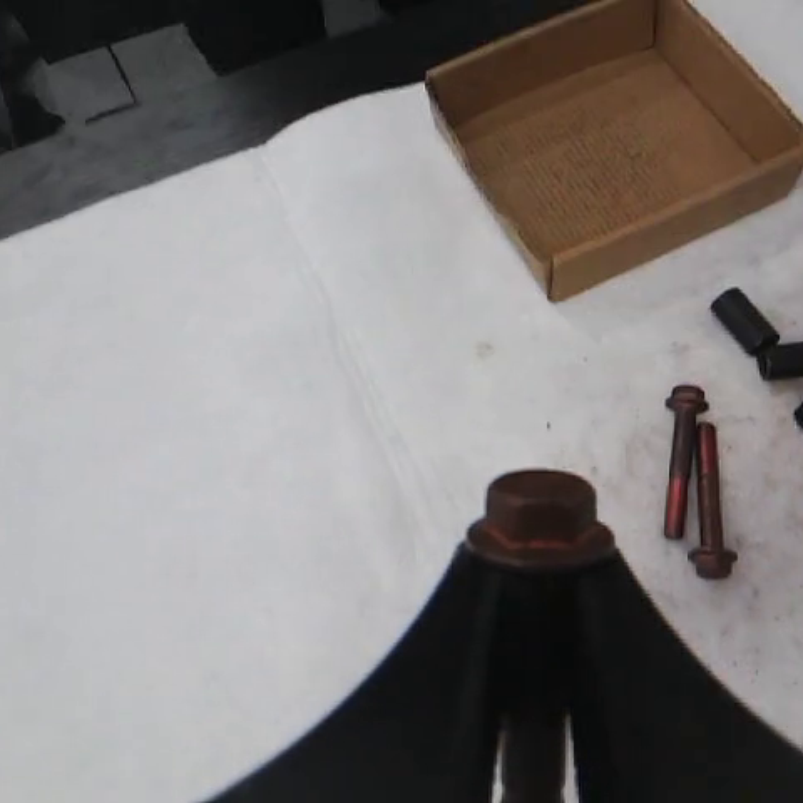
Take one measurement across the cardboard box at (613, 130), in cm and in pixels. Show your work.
Physical span: about 16.0 cm
Endpoints: (482, 191), (749, 68)
Apparent span = sqrt((749 - 482)^2 + (191 - 68)^2) = 294 px
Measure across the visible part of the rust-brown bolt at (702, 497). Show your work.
Physical span: about 5.7 cm
Endpoints: (695, 453), (716, 577)
Apparent span = sqrt((716 - 695)^2 + (577 - 453)^2) = 126 px
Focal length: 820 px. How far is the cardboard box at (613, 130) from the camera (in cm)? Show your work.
Depth = focal length * physical span / apparent span = 820 * 16.0 / 294 = 44.6 cm
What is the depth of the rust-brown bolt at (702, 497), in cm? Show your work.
Depth = focal length * physical span / apparent span = 820 * 5.7 / 126 = 37.1 cm
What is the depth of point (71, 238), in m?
0.472
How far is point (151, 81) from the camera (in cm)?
152.3
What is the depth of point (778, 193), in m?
0.449
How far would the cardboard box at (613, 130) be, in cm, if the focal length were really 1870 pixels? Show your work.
Depth = focal length * physical span / apparent span = 1870 * 16.0 / 294 = 101.8 cm
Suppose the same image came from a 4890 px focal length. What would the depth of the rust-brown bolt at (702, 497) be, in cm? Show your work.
Depth = focal length * physical span / apparent span = 4890 * 5.7 / 126 = 221.2 cm
